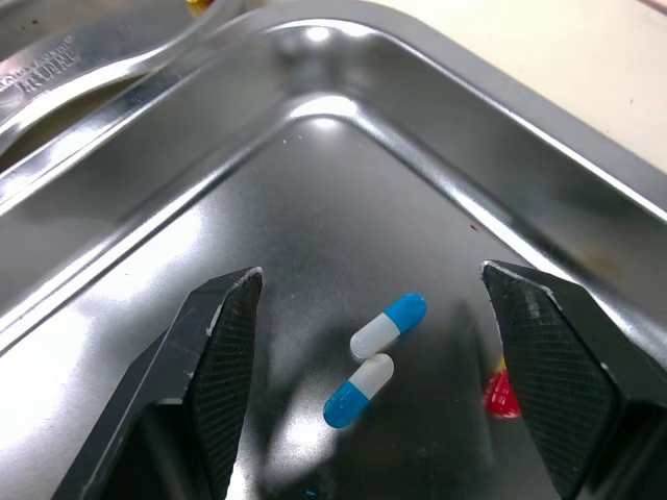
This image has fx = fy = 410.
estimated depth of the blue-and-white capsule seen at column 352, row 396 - 0.10m
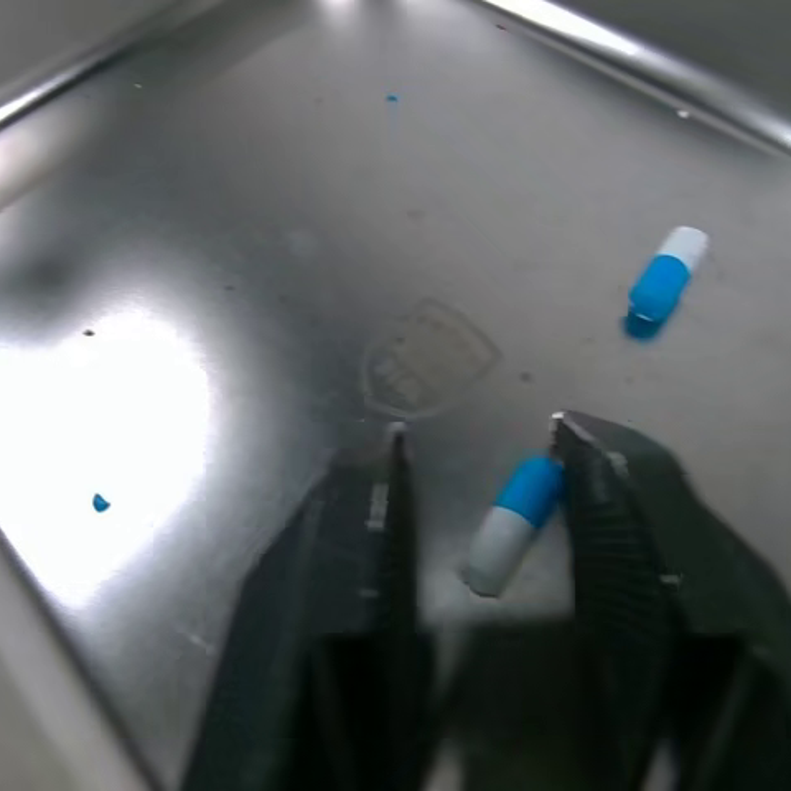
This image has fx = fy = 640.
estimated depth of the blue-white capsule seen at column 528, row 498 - 0.10m
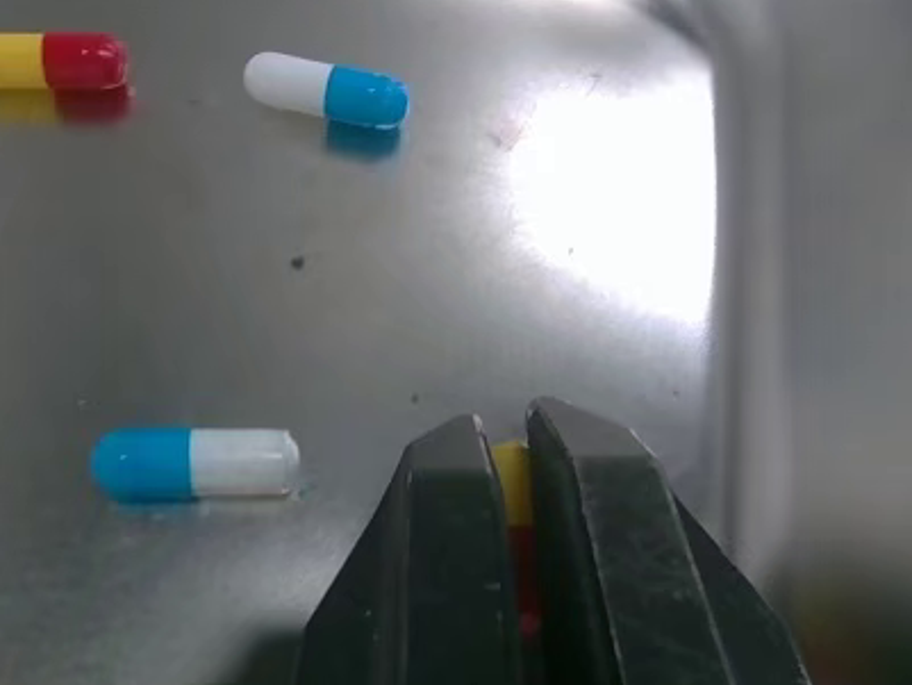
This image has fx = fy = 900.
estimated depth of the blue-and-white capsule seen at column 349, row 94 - 0.12m
